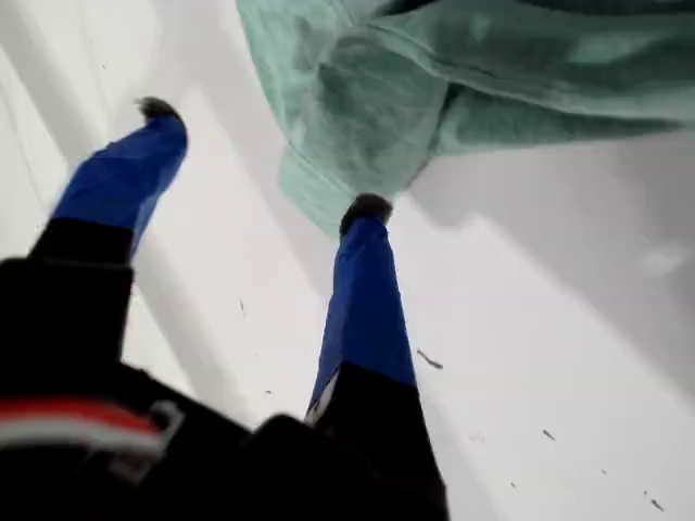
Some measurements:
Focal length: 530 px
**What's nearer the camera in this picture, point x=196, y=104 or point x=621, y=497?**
Point x=621, y=497.

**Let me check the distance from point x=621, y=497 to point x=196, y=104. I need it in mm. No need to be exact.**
250 millimeters.

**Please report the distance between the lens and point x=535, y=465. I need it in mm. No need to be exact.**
221 millimeters.

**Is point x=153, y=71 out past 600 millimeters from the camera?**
No.

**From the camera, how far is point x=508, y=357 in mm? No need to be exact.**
207 millimeters.

